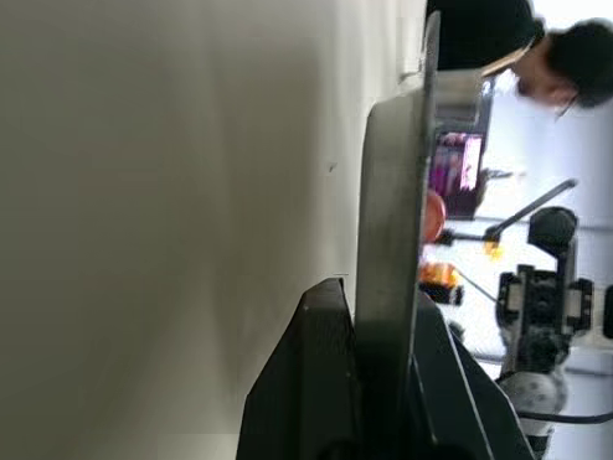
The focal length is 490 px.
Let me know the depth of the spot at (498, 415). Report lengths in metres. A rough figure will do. Maybe 0.06 metres.
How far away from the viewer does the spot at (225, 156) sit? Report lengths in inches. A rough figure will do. 4 inches or so.
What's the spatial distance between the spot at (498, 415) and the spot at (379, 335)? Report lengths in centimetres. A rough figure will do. Straight line: 2 centimetres.
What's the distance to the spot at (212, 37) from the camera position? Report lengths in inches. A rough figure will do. The depth is 4 inches.
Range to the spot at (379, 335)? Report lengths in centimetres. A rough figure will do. That's 7 centimetres.
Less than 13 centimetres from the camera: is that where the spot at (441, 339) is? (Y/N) Y.
